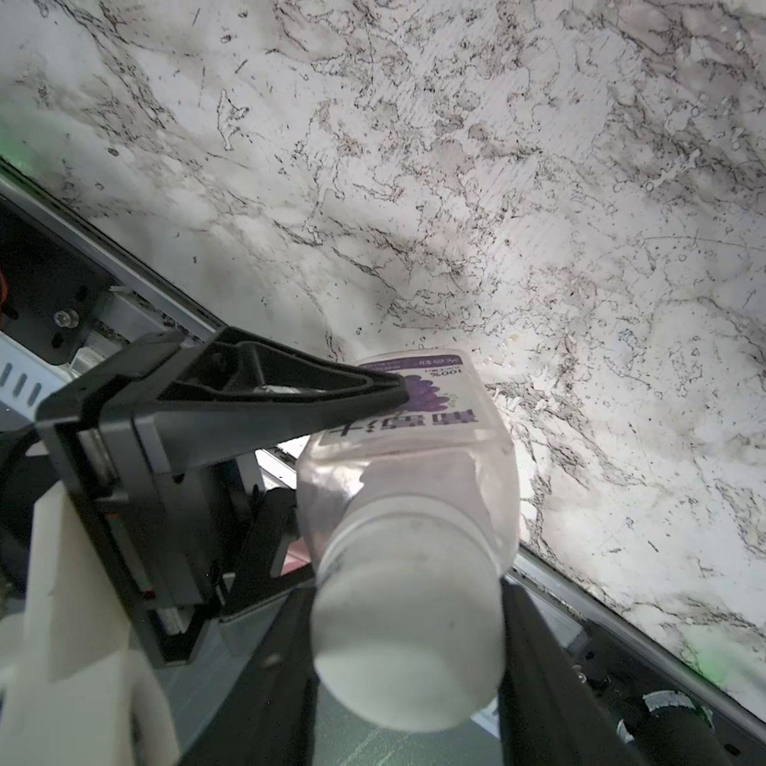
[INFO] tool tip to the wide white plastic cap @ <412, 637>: 2.0cm.
